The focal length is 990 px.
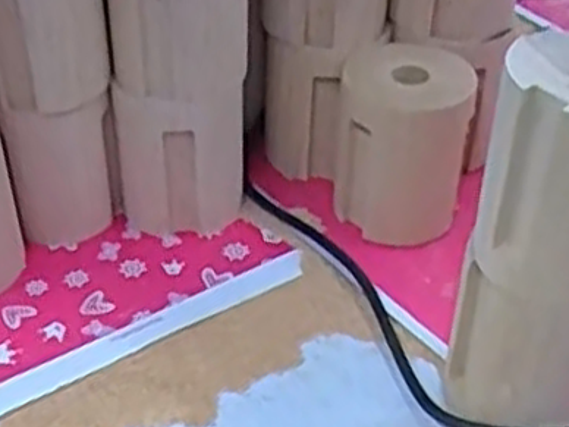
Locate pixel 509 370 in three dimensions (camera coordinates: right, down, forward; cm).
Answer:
(10.8, 7.5, 47.4)

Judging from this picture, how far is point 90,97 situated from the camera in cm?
58.0

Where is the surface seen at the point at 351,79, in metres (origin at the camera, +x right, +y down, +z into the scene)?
(0.040, -0.080, 0.606)

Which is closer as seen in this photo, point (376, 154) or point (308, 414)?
point (308, 414)

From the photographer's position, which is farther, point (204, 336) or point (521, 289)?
point (204, 336)

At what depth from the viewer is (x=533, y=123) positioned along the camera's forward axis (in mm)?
402

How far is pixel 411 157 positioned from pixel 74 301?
21.5cm

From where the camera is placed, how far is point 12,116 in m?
0.56

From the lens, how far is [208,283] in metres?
0.60

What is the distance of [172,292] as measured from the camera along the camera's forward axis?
0.59 meters

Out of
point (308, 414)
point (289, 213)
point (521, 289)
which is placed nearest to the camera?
point (521, 289)

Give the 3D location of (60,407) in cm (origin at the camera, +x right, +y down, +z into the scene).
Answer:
(-11.8, 10.2, 51.5)

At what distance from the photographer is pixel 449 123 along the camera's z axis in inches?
22.31

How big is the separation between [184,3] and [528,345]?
0.26 metres

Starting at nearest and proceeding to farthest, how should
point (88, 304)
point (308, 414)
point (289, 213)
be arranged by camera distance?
point (308, 414)
point (88, 304)
point (289, 213)

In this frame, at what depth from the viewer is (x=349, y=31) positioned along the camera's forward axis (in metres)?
0.62

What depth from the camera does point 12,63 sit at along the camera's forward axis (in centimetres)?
54.2

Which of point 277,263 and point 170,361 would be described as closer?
point 170,361

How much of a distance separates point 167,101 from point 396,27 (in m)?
0.16

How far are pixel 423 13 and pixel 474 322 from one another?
228 mm

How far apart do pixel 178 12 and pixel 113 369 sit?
19.8cm

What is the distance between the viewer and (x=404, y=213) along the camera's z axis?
0.61 metres

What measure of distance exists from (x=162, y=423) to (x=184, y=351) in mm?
53
